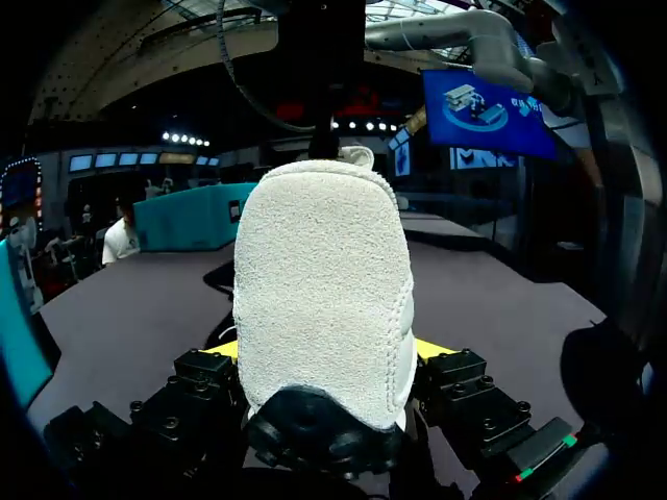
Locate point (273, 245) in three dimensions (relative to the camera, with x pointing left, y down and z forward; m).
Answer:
(0.019, -0.003, 0.071)

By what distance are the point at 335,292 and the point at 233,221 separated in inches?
19.96

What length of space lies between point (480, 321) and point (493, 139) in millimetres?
1579

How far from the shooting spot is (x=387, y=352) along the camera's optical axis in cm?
6.3

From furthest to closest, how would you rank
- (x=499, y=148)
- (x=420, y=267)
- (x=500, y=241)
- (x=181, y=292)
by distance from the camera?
(x=500, y=241) → (x=499, y=148) → (x=420, y=267) → (x=181, y=292)

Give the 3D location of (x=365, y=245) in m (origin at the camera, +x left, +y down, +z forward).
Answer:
(-0.011, -0.003, 0.070)

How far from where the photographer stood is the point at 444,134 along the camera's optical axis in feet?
4.12

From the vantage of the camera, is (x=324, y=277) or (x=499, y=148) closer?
(x=324, y=277)

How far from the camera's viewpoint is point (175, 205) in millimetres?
403

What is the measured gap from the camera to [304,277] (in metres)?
0.07

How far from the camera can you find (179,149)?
403.8 cm

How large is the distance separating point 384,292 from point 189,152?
613.3 cm

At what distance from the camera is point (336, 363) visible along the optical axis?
0.06 meters

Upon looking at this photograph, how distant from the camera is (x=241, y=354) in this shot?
0.219ft

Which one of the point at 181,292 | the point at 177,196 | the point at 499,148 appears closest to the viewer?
the point at 181,292

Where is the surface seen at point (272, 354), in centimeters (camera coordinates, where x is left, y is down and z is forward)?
(1.9, 3.2, 6.3)

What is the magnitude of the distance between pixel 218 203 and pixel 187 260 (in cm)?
14.2

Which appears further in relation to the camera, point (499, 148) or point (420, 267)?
point (499, 148)

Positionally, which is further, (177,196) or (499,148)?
(499,148)

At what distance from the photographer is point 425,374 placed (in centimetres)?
7.4

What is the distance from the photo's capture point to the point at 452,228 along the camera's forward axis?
572mm

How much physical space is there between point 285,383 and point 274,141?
5.49 m
